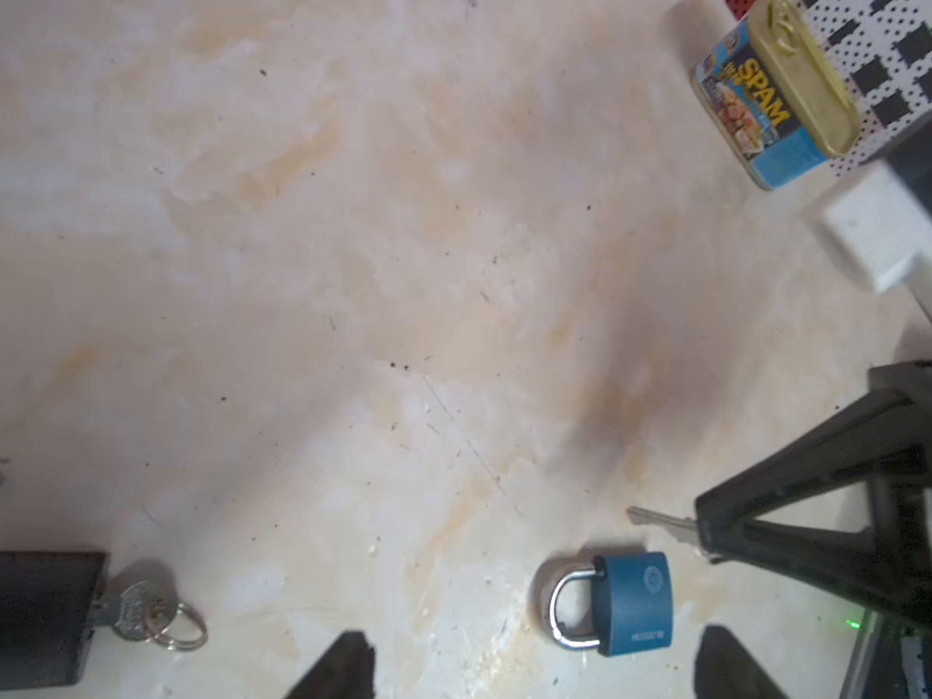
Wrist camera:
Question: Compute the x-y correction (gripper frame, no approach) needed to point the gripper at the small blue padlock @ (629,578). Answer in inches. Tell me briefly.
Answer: Move 1.7 in to the right and 3.6 in down.

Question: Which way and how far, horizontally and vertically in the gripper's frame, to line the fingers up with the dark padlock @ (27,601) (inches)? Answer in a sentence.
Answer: Move the gripper 5.2 in to the left and 1.0 in down.

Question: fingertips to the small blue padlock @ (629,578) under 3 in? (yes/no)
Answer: no

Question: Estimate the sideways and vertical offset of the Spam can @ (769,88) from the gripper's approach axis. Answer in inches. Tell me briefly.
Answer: Go 5.7 in to the right and 3.3 in up.

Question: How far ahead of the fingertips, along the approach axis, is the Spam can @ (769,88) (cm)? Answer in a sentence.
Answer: The forward offset of the Spam can @ (769,88) from the gripper's fingertips along the gripper's axis is 28.8 cm.

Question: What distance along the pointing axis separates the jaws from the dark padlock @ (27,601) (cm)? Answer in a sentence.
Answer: The remaining forward travel before the fingers are even with the dark padlock @ (27,601) is 3.7 cm.

